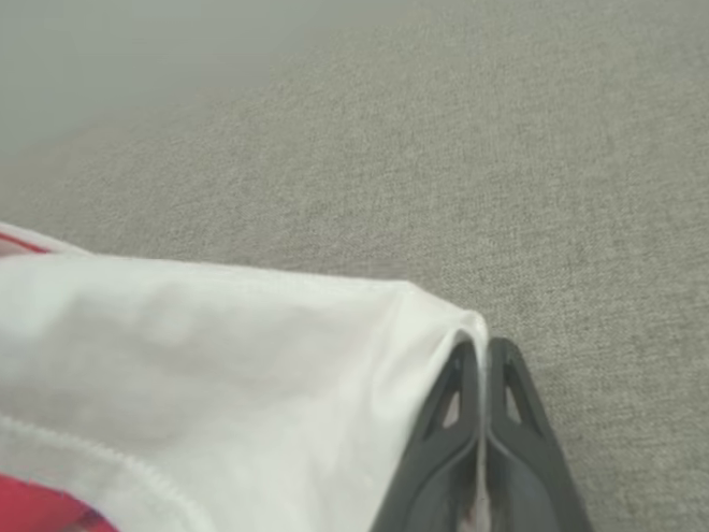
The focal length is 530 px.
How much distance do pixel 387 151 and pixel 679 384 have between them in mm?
135

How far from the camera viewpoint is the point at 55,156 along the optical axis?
401mm

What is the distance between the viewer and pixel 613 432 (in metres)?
0.101

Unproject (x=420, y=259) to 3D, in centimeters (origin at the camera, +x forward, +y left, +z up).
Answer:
(15.8, -1.9, 0.2)

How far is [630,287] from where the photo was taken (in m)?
0.118

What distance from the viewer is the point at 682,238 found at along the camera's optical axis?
0.120 meters

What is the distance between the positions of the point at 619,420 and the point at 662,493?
0.055 ft

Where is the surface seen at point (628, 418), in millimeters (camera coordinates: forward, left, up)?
(101, -57, -32)

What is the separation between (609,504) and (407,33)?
24.2 centimetres

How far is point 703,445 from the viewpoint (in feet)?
0.297

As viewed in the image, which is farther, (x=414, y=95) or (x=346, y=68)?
(x=346, y=68)

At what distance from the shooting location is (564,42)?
0.654 feet

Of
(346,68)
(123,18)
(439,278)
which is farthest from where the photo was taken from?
(123,18)

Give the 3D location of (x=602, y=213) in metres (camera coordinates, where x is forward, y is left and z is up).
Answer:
(0.136, -0.067, 0.015)

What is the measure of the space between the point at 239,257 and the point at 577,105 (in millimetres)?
128

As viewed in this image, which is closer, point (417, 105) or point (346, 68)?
point (417, 105)

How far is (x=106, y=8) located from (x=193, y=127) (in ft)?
1.541

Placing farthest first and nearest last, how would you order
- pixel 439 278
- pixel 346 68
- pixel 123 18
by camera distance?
pixel 123 18
pixel 346 68
pixel 439 278

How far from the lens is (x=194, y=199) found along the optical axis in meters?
0.247

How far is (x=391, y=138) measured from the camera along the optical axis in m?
0.207

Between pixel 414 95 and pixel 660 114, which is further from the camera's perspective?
pixel 414 95

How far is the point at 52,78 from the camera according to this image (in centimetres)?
76.0

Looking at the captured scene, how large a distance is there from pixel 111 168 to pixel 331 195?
17.5 cm
